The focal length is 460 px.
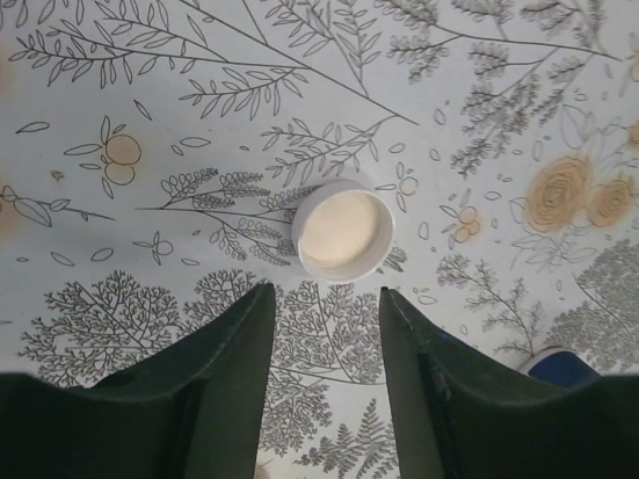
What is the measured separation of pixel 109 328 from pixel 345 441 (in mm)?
142

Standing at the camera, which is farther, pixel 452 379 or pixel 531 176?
pixel 531 176

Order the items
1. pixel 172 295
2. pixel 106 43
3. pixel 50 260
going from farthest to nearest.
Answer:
1. pixel 172 295
2. pixel 50 260
3. pixel 106 43

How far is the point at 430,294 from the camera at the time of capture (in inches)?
8.53

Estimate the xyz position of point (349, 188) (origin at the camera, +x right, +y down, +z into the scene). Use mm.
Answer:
(11, -19, 170)

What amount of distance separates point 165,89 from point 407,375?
0.109m

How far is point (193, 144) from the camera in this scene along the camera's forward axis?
0.490 ft

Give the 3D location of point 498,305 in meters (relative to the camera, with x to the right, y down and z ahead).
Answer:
(0.095, 0.035, 0.238)

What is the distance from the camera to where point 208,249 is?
168mm

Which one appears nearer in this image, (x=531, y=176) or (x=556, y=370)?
(x=531, y=176)

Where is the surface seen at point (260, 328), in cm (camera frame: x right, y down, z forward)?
(-1.5, 2.3, 11.5)

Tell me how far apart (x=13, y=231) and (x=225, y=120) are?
0.075 meters

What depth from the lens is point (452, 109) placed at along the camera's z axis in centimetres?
17.6

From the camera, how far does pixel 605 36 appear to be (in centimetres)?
18.5

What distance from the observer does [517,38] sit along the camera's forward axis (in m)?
0.171

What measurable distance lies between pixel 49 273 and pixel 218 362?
10.0cm

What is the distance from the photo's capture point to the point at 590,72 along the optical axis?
190 millimetres

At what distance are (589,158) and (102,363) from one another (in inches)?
9.14

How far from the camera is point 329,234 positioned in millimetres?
180

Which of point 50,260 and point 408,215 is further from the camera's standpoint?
point 408,215

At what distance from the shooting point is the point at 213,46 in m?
0.139

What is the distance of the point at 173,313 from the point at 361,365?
9.6cm

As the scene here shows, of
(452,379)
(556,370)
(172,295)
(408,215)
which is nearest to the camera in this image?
(452,379)
